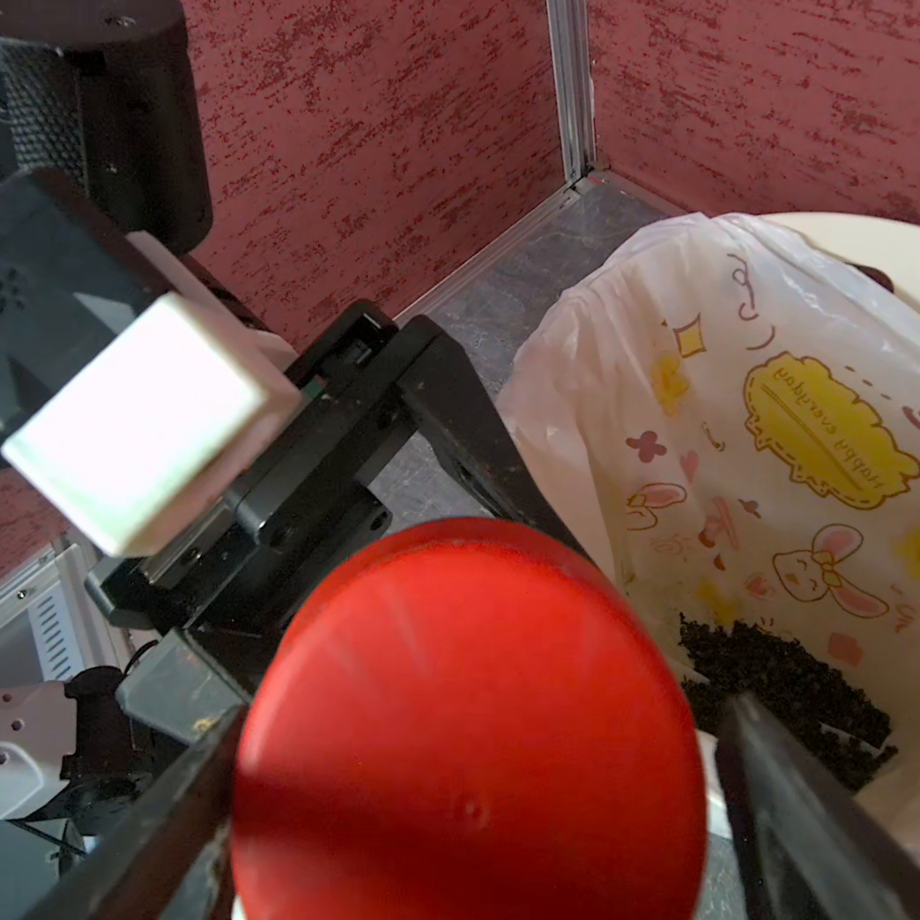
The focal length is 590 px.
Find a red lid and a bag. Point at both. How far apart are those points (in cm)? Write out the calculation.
Red lid: pixel (472, 782), depth ≈ 7.5 cm
Bag: pixel (807, 473), depth ≈ 36.0 cm
Gap in the image plane ≈ 19.8 cm
Depth gap = 36.0 − 7.5 = 28.5 cm
Distance = √(gap in the image plane² + depth gap²) = √(19.8² + 28.5²) = 34.7 cm
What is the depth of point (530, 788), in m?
0.075
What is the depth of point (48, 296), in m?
0.079
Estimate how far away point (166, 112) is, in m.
0.153
